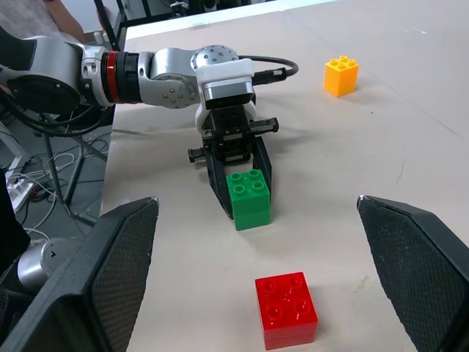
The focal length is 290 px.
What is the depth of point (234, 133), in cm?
28.4
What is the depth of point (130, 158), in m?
0.349
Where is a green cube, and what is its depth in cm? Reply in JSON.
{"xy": [249, 199], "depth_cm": 23.1}
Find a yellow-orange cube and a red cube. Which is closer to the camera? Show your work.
Yellow-orange cube: pixel (342, 75), depth ≈ 37.4 cm
Red cube: pixel (286, 310), depth ≈ 16.9 cm
Compare the depths: 16.9 < 37.4
Closer: red cube
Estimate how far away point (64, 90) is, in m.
0.293
